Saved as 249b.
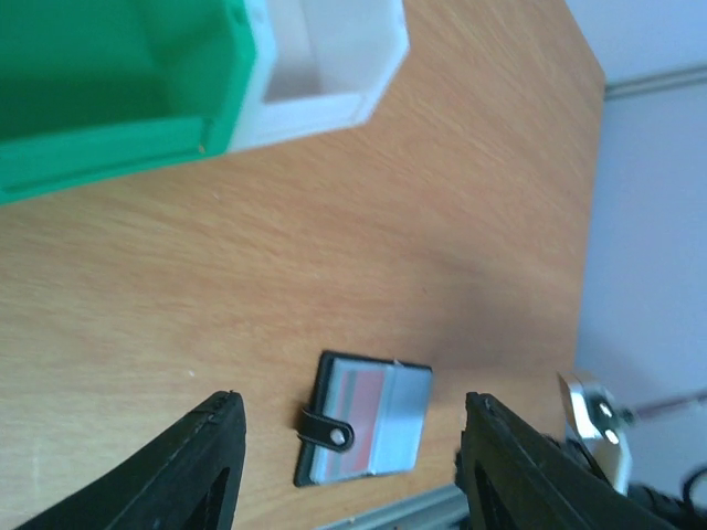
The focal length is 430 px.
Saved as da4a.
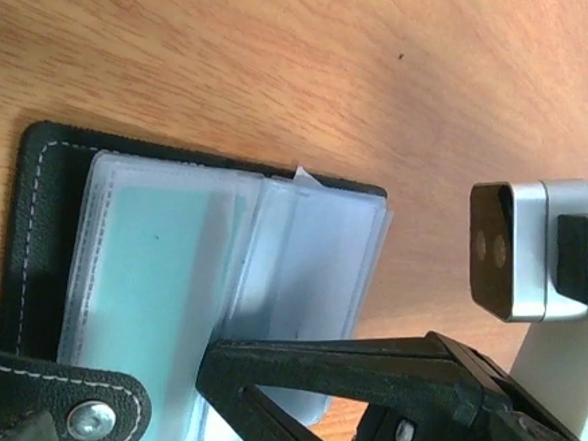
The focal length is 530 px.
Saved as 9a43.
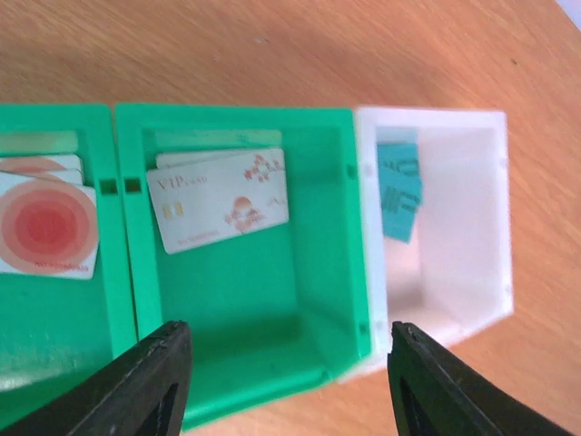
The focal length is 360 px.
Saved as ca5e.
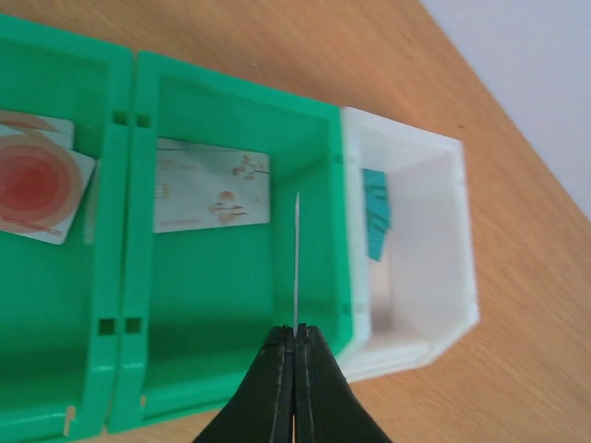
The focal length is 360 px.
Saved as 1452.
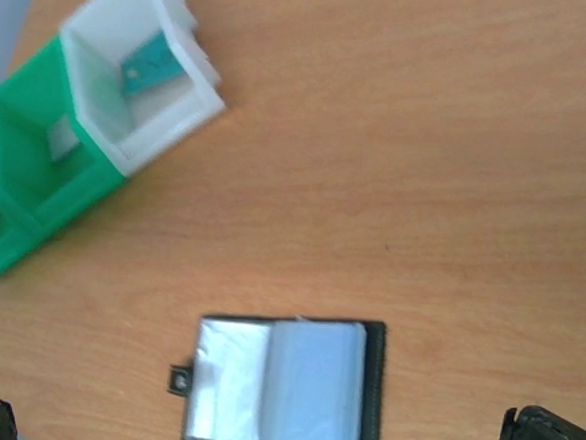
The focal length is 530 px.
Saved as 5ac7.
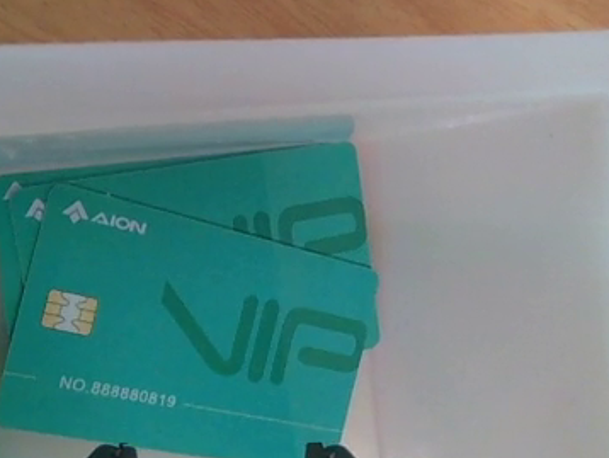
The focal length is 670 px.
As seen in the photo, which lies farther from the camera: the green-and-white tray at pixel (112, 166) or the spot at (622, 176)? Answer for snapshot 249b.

The spot at (622, 176)

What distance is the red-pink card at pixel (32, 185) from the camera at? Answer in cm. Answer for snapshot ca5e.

Roughly 19.6 centimetres

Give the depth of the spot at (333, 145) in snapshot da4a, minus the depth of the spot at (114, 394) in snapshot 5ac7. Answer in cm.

4.8 centimetres

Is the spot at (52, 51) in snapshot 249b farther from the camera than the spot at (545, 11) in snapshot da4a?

Nope

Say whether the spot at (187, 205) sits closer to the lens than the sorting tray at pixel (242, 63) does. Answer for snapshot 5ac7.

Nope

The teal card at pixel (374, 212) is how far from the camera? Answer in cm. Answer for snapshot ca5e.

Roughly 32.1 centimetres

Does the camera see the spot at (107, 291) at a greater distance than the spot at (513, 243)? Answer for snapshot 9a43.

Nope

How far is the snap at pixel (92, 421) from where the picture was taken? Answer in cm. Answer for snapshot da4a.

Roughly 10.4 centimetres

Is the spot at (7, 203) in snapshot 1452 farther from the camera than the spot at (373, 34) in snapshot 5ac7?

Yep

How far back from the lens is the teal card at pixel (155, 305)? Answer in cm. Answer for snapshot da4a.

Roughly 13.7 centimetres

